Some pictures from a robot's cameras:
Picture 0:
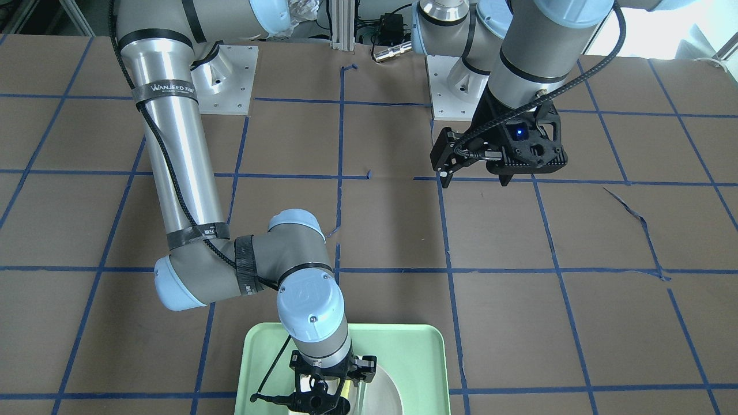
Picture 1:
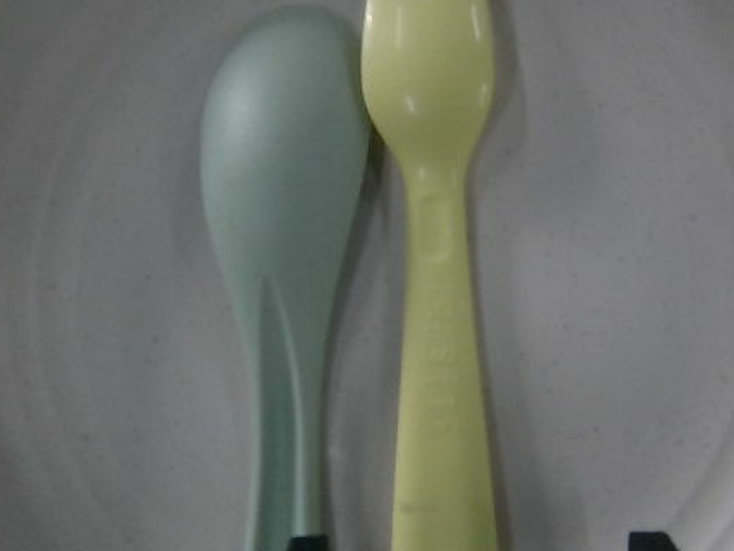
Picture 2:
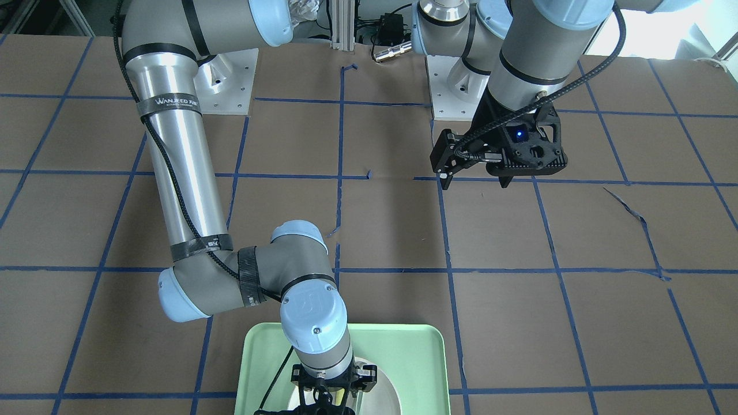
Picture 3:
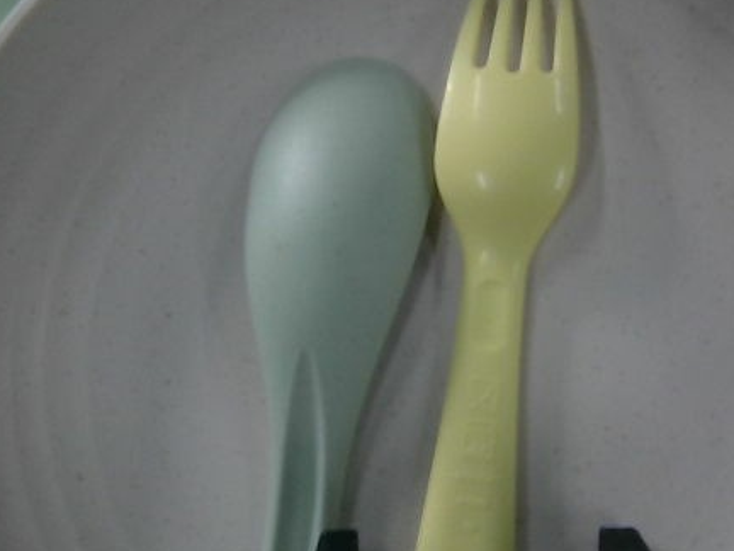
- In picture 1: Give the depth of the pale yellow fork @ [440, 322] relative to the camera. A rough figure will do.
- 6 inches.
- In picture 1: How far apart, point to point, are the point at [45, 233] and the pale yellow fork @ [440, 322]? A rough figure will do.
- 3 inches.
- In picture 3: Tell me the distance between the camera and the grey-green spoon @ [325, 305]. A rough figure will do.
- 6 inches.
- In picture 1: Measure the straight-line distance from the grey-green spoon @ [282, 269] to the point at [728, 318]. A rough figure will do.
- 4 inches.
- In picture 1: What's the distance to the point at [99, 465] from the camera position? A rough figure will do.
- 7 inches.
